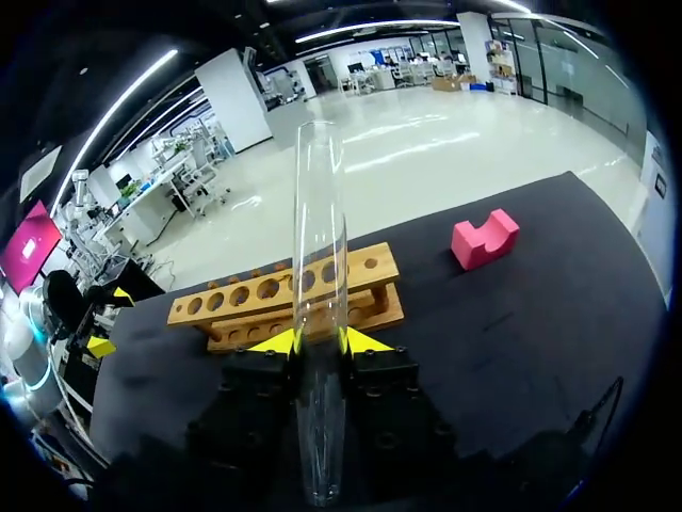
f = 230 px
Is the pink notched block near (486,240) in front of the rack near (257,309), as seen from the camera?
no
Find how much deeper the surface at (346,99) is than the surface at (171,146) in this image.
My estimate is 157 cm.
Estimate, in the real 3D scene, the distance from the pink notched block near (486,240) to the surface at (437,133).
Just about 297 cm.
